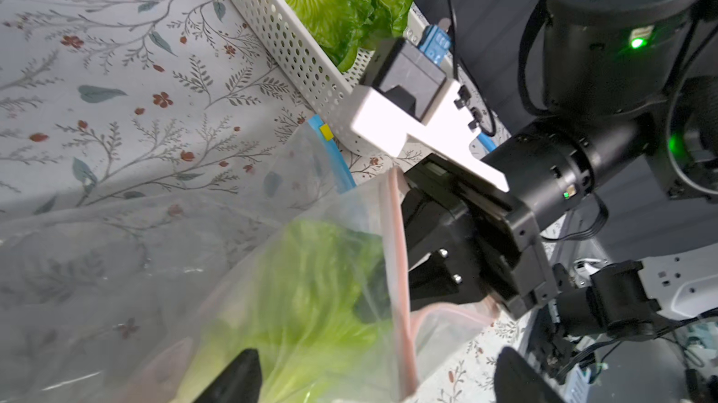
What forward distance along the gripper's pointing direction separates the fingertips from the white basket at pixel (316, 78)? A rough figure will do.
12 in.

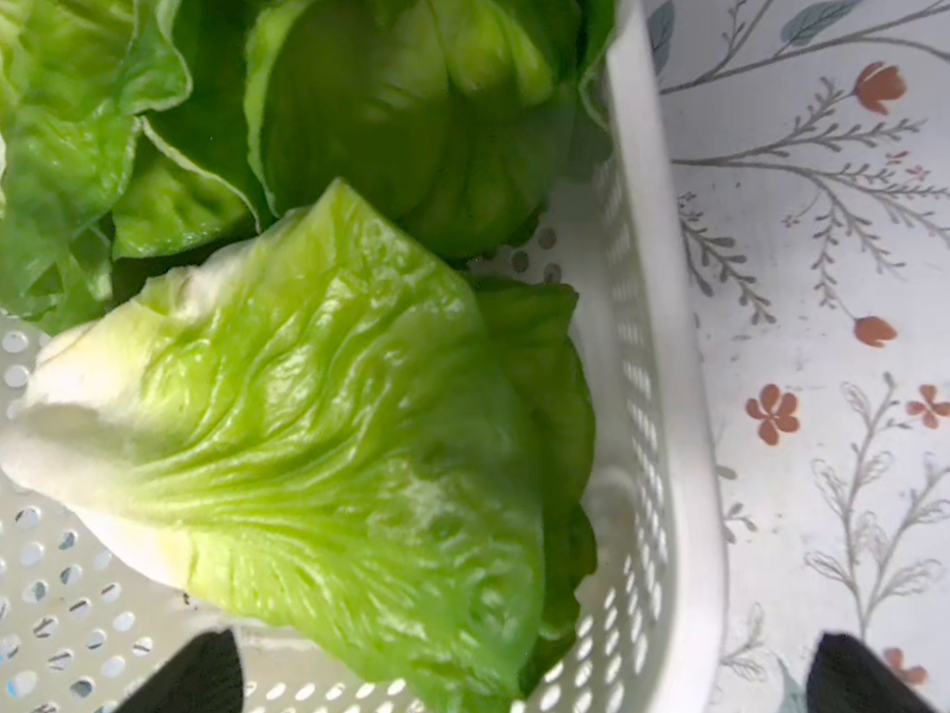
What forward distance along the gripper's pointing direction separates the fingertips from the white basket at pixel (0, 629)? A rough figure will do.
3 in.

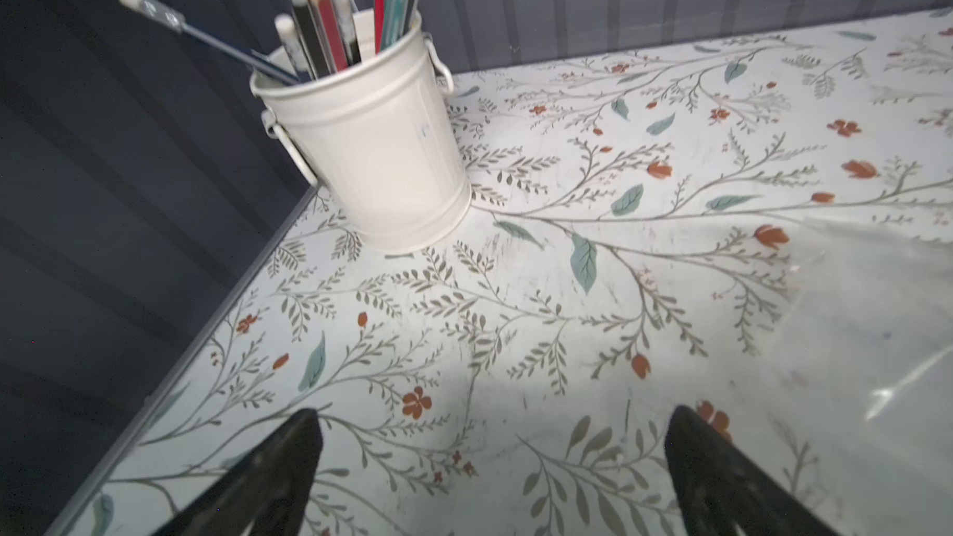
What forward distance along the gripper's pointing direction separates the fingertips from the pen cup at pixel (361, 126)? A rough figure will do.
5 in.

